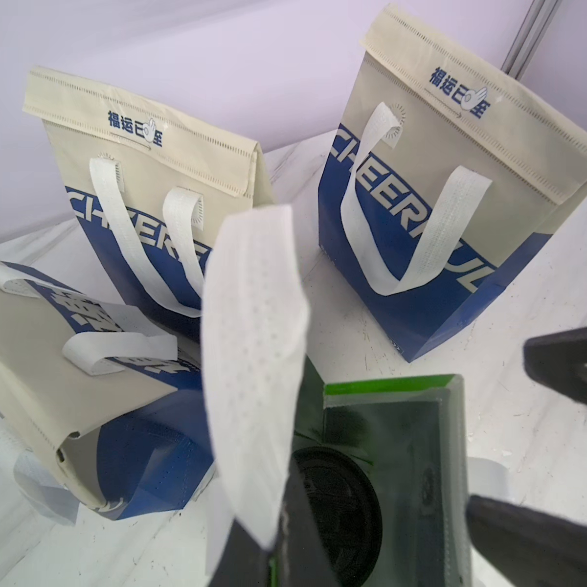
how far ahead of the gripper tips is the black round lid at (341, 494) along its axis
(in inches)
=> 3.4 in
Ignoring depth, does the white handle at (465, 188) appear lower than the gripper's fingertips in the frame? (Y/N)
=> N
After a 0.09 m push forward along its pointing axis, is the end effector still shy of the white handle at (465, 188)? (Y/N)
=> Y
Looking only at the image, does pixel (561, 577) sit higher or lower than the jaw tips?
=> lower
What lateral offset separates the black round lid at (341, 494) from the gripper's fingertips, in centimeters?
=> 4.6 cm to the right
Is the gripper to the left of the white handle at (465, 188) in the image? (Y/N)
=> Y
